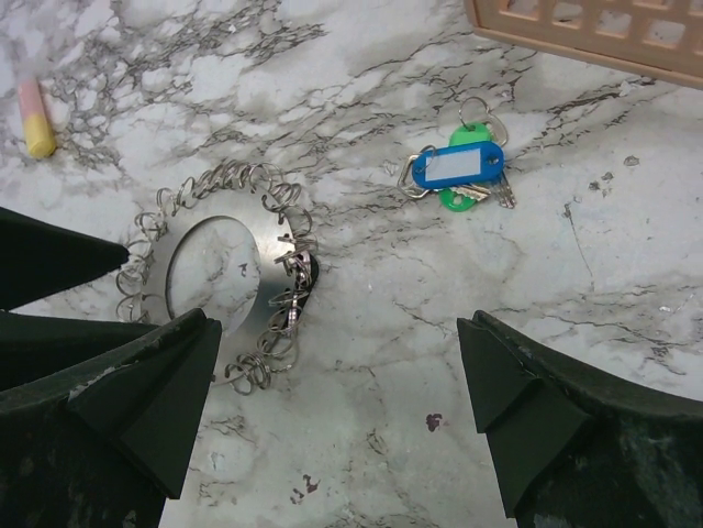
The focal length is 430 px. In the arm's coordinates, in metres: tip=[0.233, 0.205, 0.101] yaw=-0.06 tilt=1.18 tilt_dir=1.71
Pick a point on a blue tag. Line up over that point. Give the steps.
Blue tag: pixel (456, 167)
Where the gripper would land: (418, 343)
Offset right in the picture ≈ 0.029 m
Offset up in the picture ≈ 0.088 m
Picture right, in the arm's axes = (cos(yaw), sin(yaw)) = (cos(-0.06), sin(-0.06)) = (0.998, -0.060)
Picture up, in the arm's axes = (-sin(yaw), cos(yaw)) = (0.060, 0.998)
Move = offset right × picture right + offset up × picture up = 0.029 × (0.998, -0.060) + 0.088 × (0.060, 0.998) = (0.034, 0.086) m
Target = tip + move = (0.233, 0.205) + (0.034, 0.086) = (0.267, 0.291) m
Distance to move = √(0.034² + 0.086²) = 0.092 m
Lined up already (within 0.02 m)? 0.092 ≥ 0.02, so no
